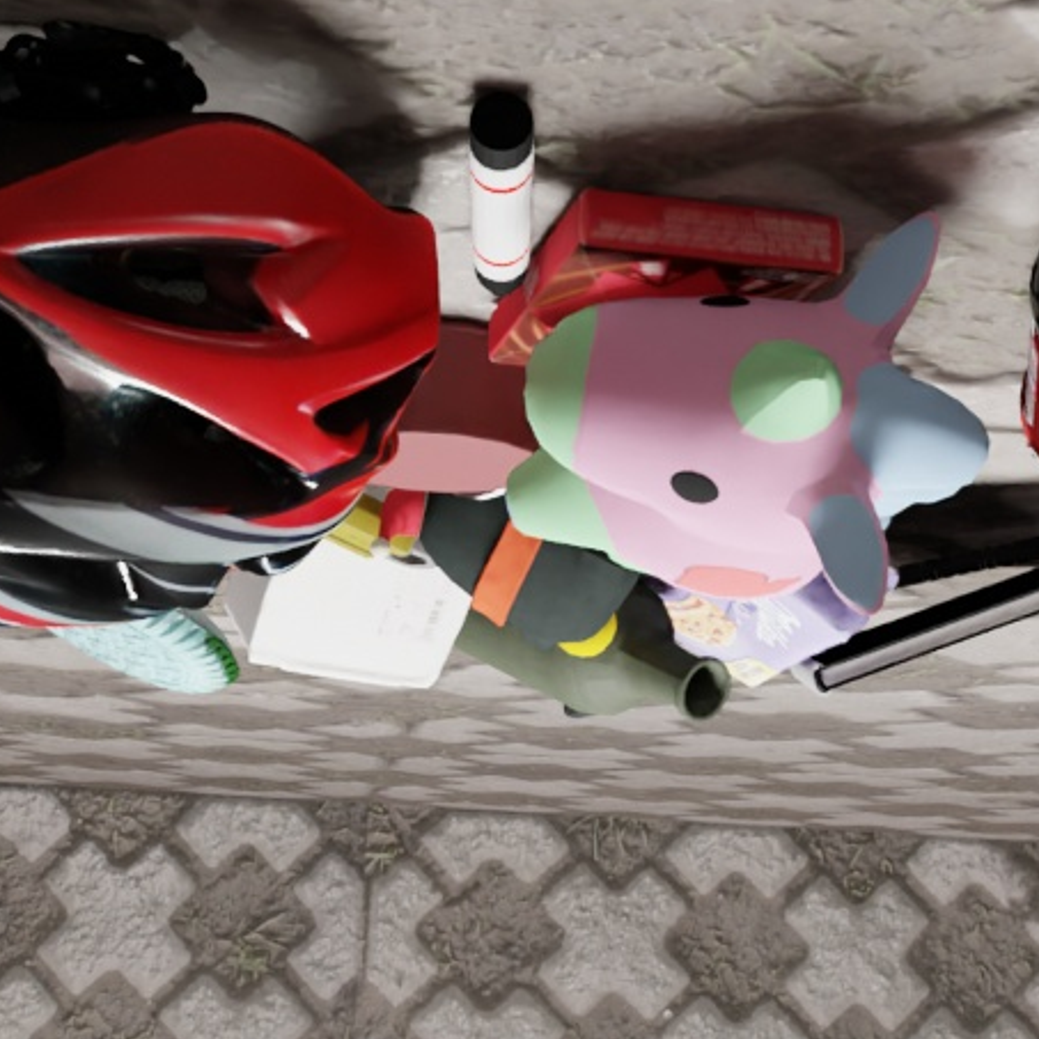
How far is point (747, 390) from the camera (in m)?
0.642
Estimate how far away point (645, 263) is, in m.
0.721
